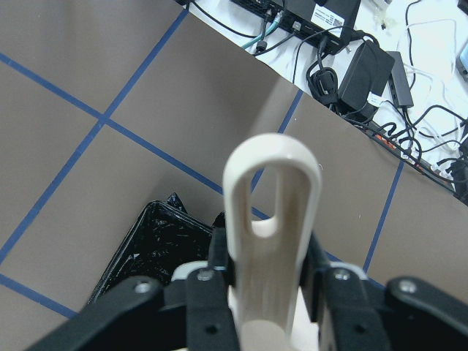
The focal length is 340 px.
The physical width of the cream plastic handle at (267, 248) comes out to 3 centimetres.
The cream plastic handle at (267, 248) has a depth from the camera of 15 centimetres.
